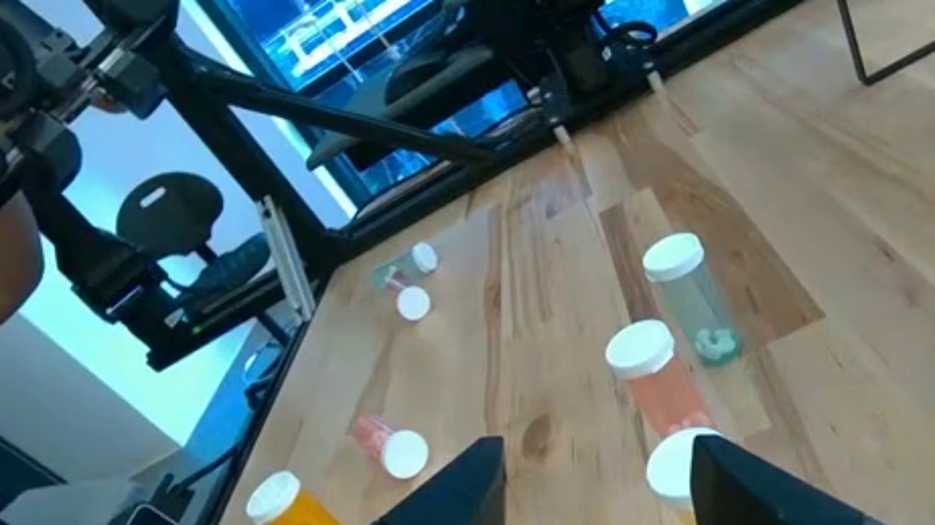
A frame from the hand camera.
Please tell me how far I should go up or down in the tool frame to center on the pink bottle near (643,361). Down 1.3 in
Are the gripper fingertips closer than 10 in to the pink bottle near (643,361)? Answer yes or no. Yes
